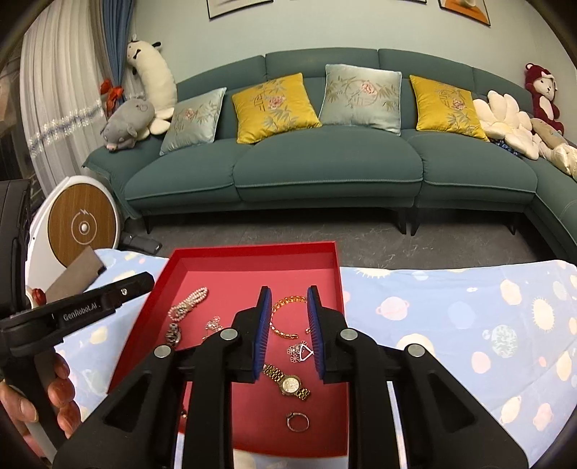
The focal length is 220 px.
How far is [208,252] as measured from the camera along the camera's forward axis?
30.6 centimetres

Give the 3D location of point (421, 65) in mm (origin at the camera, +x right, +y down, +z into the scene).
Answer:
(800, -1014, 863)

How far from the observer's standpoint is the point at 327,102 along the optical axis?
98.9cm

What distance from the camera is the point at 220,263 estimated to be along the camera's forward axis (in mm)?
317

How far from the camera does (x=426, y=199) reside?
0.72 m

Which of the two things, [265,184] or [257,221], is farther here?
[257,221]

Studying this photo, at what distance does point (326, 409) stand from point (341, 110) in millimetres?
1129

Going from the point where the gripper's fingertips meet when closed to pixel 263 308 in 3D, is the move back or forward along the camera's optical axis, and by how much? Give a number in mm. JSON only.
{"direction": "back", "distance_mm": 33}

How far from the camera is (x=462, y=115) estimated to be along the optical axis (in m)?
0.74

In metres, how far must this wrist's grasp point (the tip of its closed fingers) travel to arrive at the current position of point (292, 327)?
0.13

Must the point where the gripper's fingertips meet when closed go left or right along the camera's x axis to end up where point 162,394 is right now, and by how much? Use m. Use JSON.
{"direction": "left", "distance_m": 0.038}

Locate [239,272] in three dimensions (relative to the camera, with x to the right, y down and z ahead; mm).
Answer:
(-73, 57, 322)

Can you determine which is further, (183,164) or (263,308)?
(183,164)

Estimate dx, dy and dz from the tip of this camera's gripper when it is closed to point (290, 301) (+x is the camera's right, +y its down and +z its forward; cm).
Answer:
(0.1, 4.8, 14.1)

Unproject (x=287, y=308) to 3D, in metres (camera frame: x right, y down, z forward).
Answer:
(-0.001, 0.092, 0.264)

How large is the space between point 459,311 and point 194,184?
36.73 inches

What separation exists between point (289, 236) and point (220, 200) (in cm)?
34.7

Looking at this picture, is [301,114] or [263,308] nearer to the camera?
[263,308]

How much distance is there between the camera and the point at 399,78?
85.6 cm

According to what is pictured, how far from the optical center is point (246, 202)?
34.98 inches

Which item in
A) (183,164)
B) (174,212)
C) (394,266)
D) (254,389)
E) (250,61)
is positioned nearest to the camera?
(254,389)

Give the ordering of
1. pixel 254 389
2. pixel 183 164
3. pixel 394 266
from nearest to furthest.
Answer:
pixel 254 389 < pixel 394 266 < pixel 183 164

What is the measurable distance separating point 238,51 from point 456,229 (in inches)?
67.46

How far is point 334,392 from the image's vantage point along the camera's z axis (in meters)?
0.17

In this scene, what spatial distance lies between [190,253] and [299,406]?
255mm

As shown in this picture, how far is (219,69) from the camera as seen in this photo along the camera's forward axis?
1.15 metres

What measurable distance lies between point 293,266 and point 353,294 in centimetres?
9.2
